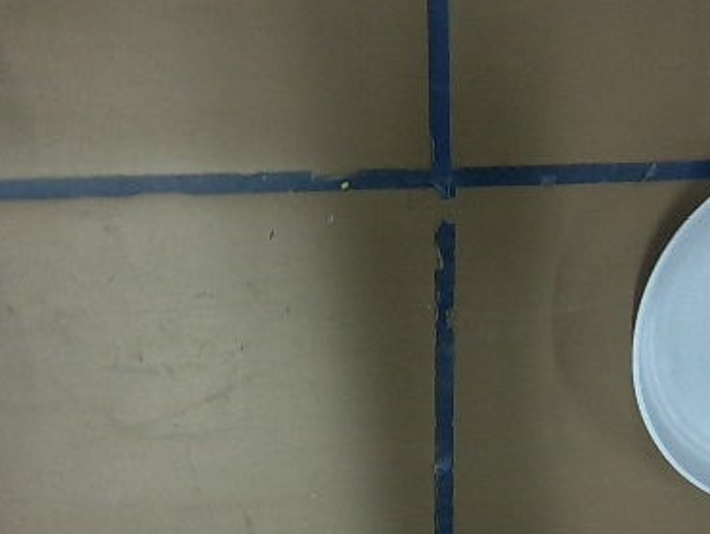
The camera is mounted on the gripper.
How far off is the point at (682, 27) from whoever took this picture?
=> 456 millimeters
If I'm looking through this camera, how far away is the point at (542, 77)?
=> 461 millimeters
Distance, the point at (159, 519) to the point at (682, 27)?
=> 400 millimeters
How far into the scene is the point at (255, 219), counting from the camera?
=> 477 millimeters
